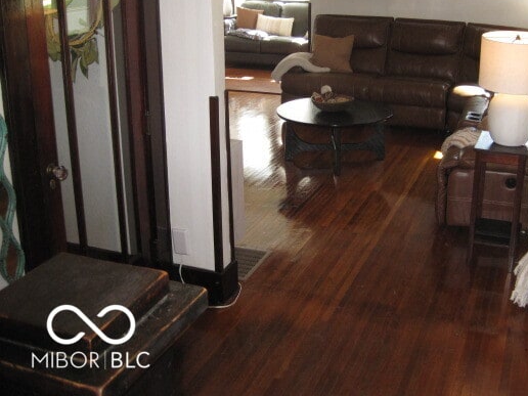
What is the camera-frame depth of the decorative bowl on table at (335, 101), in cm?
571.1
